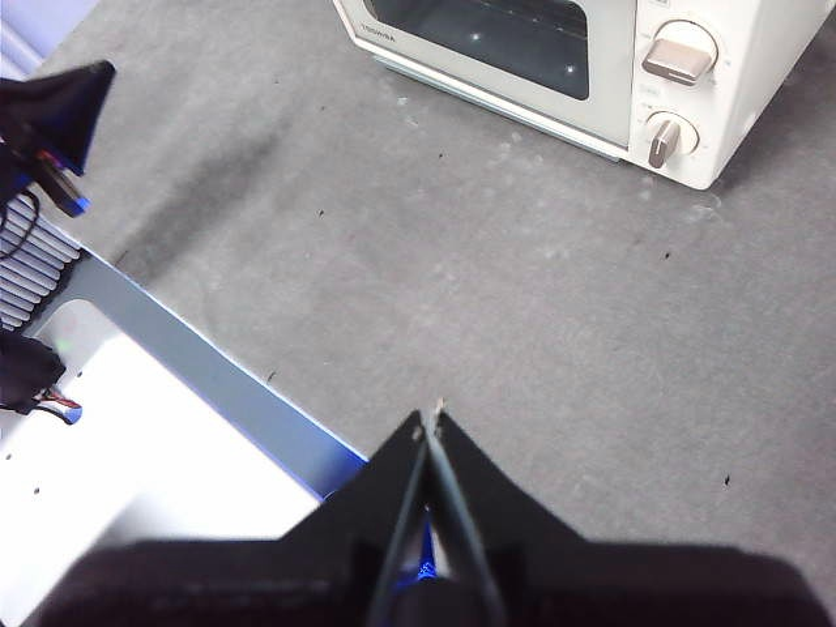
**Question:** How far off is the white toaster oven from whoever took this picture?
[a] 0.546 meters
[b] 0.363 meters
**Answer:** [b] 0.363 meters

